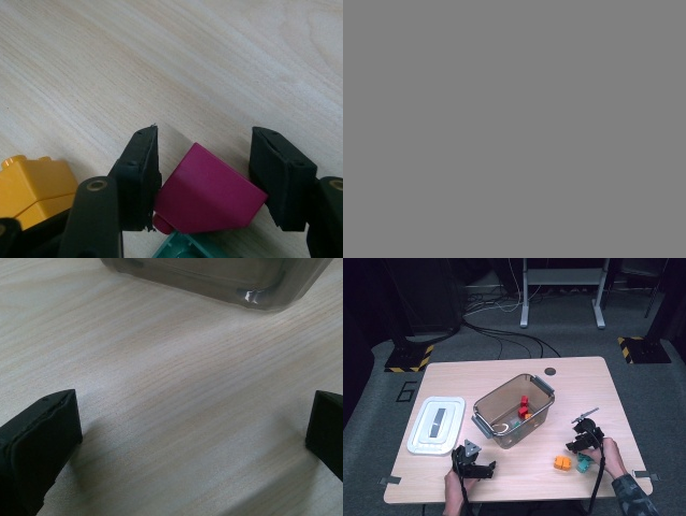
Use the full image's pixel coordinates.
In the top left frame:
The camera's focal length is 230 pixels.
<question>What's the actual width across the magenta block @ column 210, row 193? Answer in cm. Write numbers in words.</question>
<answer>three centimetres</answer>
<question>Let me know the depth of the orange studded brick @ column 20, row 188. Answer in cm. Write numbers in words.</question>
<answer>nine centimetres</answer>
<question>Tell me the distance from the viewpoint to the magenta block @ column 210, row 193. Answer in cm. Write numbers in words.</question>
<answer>eight centimetres</answer>
